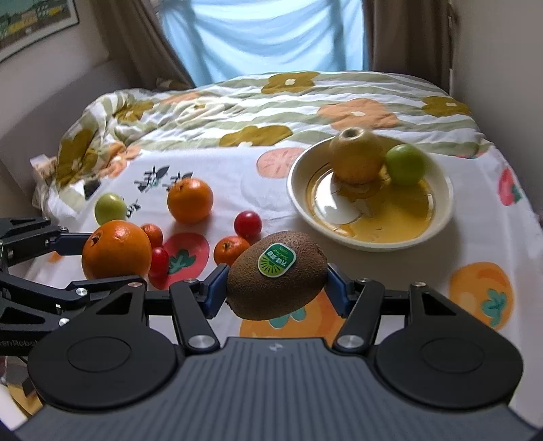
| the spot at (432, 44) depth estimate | 39 inches |
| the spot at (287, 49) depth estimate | 54 inches |
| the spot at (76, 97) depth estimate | 42 inches |
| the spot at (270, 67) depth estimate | 58 inches |
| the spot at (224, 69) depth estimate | 60 inches |
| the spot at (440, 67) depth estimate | 41 inches |
